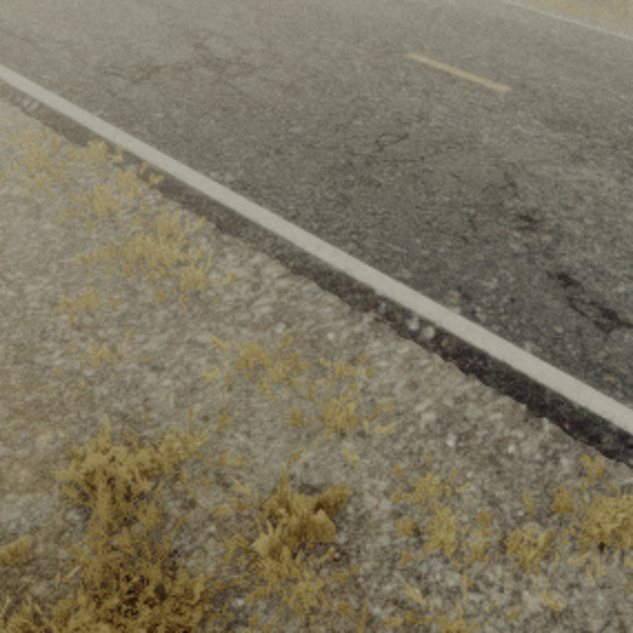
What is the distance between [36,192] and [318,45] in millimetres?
3928

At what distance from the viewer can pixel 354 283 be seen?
211 inches

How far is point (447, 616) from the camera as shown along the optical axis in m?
3.61

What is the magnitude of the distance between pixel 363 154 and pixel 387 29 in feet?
11.6

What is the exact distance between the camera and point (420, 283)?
529 centimetres

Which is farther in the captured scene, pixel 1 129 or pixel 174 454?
pixel 1 129

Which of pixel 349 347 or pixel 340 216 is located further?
pixel 340 216

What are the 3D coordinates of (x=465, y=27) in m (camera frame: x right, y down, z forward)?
(2.10, -4.12, 9.53)

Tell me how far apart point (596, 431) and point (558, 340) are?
0.74 metres

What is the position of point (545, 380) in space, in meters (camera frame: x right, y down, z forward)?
(1.50, 0.42, 4.52)

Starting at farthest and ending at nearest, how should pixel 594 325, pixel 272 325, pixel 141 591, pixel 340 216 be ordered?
1. pixel 340 216
2. pixel 272 325
3. pixel 594 325
4. pixel 141 591

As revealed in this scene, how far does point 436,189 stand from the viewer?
244 inches

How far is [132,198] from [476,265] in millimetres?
3043

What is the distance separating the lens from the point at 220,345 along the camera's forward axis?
5.02 metres

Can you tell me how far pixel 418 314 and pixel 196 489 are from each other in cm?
184

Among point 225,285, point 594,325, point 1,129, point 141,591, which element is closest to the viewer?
point 141,591

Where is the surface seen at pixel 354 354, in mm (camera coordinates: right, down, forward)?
(285, 239, 4954)

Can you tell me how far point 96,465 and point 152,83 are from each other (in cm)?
516

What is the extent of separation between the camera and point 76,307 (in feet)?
17.8

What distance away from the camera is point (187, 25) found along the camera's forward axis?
915cm

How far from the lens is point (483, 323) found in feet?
16.2

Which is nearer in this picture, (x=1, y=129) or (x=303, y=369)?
(x=303, y=369)

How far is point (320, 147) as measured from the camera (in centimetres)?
679
